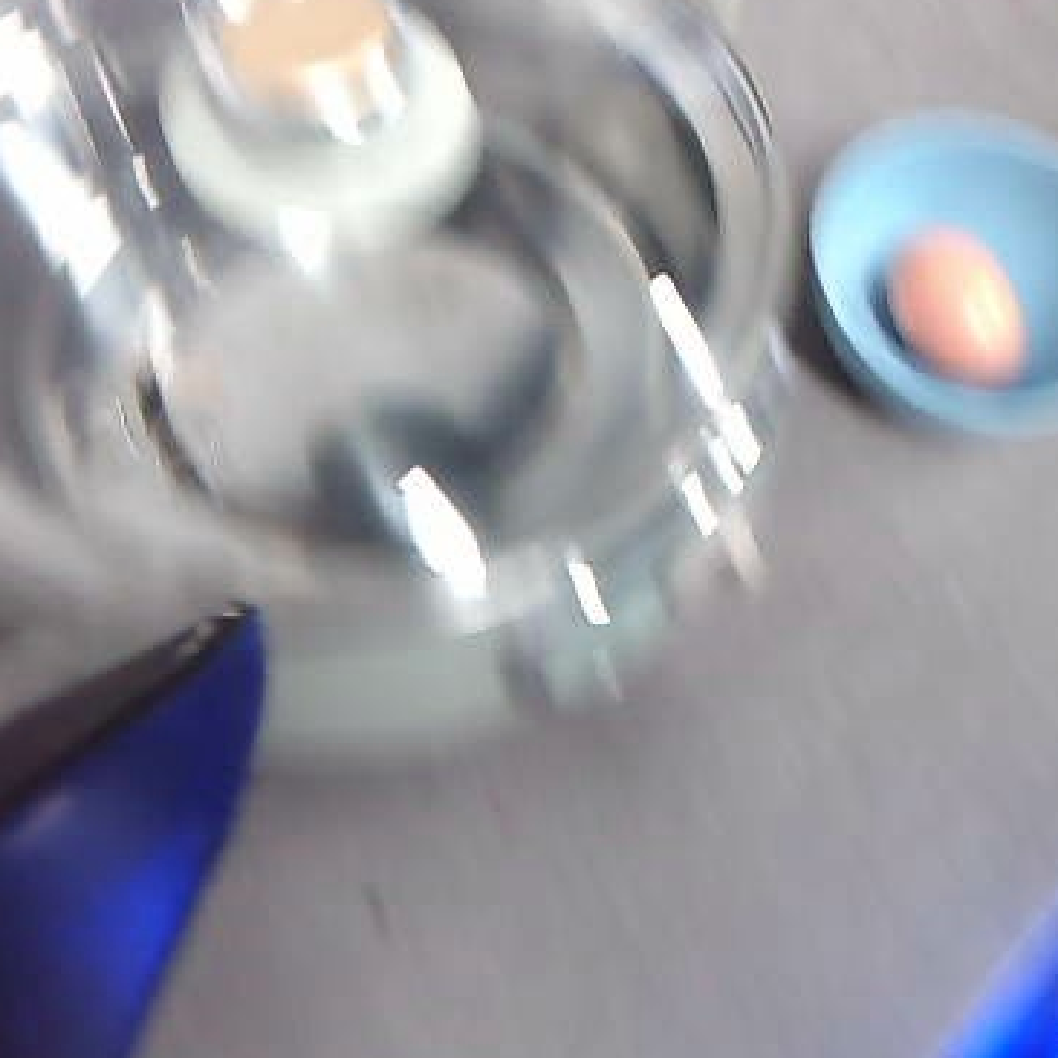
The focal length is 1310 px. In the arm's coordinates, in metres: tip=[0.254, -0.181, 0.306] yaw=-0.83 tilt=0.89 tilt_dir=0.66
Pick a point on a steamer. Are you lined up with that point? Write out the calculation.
Steamer: at (310, 345)
Spot straight below the gripper: (608, 972)
Gap right in the picture: about -0.109 m
Gap up in the picture: about 0.188 m
Picture right, in the arm's axes = (cos(yaw), sin(yaw)) = (cos(-0.83), sin(-0.83)) = (0.675, -0.738)
Picture up, in the arm's axes = (-sin(yaw), cos(yaw)) = (0.738, 0.675)
Move = gap right * picture right + gap up * picture up = -0.109 * (0.675, -0.738) + 0.188 * (0.738, 0.675) = (0.065, 0.207) m
Target = tip + move = (0.254, -0.181) + (0.065, 0.207) = (0.319, 0.026) m
Length of the move = sqrt(0.065^2 + 0.207^2) = 0.217 m
Lined up (within 0.02 m)? 0.217 >= 0.02, so no
